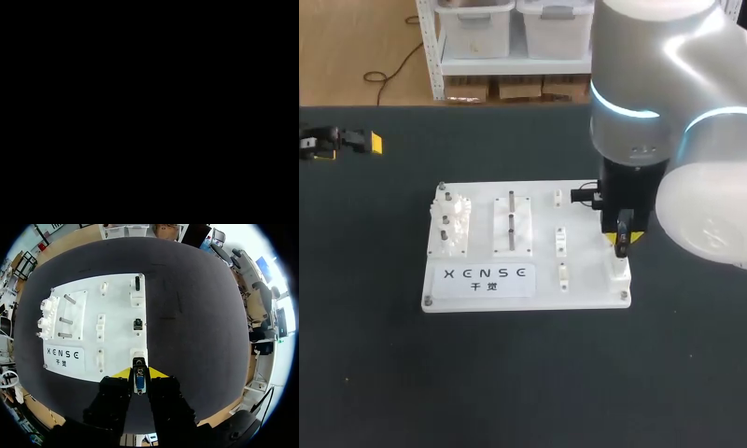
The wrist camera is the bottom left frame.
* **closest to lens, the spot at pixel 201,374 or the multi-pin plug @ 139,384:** multi-pin plug @ 139,384
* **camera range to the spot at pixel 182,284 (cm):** 22.8
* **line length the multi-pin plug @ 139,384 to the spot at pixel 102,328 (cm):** 13.7
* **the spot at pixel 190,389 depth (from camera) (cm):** 20.2
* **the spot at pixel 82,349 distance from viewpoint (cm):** 18.3
